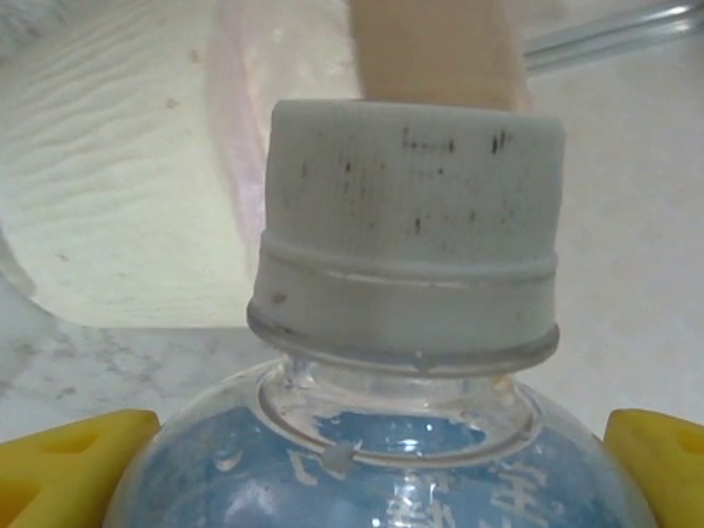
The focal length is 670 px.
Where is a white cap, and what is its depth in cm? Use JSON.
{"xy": [409, 233], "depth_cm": 7.1}
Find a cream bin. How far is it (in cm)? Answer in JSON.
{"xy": [120, 209], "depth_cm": 34.7}
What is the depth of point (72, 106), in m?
0.35
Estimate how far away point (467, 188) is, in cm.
7.1
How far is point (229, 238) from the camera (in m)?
0.31
